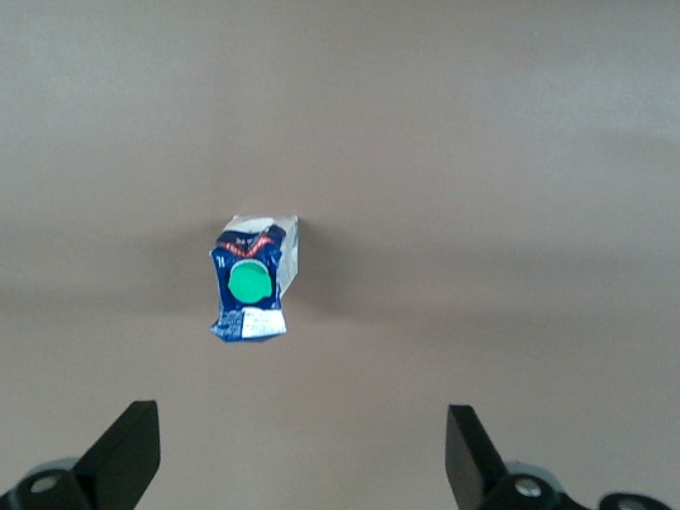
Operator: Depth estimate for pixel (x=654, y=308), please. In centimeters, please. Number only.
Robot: 61.7
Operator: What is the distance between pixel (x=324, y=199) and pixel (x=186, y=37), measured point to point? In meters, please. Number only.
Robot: 0.232
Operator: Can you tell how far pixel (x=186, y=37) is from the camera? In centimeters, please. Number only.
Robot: 52.1
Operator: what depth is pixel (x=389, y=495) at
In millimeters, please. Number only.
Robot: 667
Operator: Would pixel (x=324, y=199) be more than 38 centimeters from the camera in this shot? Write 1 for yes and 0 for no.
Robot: 1
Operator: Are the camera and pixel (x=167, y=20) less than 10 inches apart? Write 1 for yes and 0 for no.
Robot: 0
